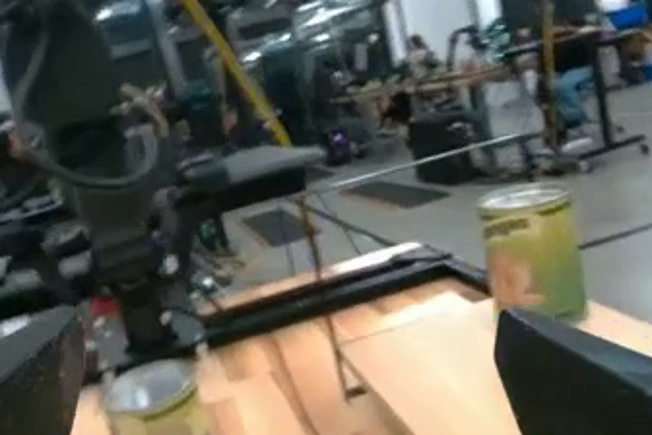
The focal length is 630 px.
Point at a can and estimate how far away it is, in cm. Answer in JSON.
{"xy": [536, 270], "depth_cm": 46.0}
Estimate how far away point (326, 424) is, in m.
0.51
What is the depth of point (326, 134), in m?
5.02
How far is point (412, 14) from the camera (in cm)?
486.6
